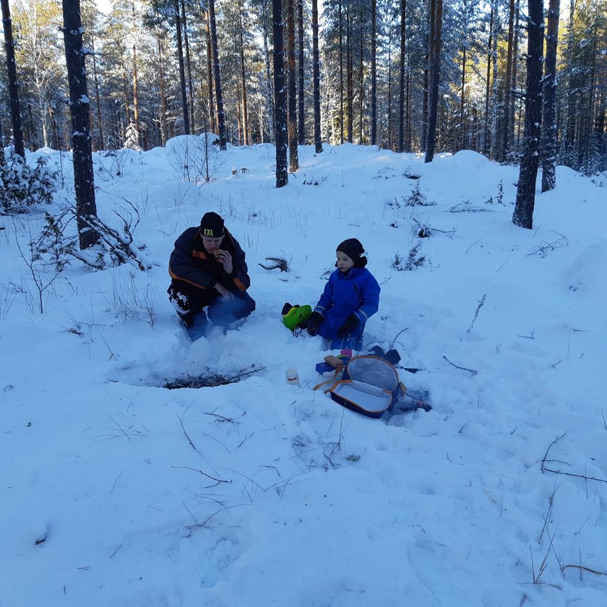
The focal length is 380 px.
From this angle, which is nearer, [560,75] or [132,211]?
[132,211]

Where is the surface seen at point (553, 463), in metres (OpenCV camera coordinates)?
(1.54, 0.98, 2.36)

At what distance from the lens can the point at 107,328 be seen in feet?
12.6

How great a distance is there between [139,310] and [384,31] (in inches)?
1039

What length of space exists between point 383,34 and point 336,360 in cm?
2594

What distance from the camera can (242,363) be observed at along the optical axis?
12.4ft

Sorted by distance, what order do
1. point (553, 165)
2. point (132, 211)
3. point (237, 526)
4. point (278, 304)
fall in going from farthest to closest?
point (553, 165) > point (132, 211) > point (278, 304) > point (237, 526)

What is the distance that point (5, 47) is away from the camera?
1173 cm

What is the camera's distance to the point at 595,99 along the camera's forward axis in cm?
3066

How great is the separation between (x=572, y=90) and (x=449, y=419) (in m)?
33.2

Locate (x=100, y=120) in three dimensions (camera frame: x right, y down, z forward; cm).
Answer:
(-1414, -1273, 2673)

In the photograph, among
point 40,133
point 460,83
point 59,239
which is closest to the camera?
point 59,239

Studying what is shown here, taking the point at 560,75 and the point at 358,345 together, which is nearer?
the point at 358,345

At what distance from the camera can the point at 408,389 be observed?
321cm

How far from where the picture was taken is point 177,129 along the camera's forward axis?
38.7 metres

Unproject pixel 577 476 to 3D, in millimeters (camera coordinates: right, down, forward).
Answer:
(1597, 1006, 2236)

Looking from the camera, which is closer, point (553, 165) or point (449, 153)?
point (553, 165)

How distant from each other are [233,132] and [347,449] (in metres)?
47.2

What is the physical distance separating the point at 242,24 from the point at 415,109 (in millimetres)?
19956

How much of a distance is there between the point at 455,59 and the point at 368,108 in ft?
36.8

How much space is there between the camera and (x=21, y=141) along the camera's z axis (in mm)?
12242

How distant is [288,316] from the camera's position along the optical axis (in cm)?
411

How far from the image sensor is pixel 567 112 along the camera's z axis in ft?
103
